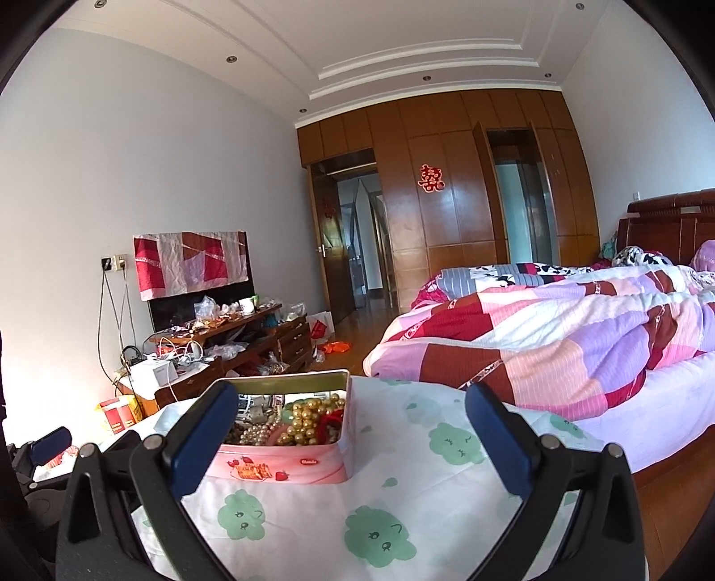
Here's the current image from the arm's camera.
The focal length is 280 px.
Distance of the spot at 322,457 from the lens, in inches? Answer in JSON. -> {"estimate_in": 8.4}
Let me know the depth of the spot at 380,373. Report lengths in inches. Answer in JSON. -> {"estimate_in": 23.2}
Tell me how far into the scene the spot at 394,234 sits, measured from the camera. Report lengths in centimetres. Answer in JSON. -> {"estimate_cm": 306.0}
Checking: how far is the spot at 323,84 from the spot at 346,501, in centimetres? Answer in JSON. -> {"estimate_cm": 345.9}
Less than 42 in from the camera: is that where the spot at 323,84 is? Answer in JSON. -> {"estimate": false}
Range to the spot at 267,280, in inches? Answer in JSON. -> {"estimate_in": 95.3}
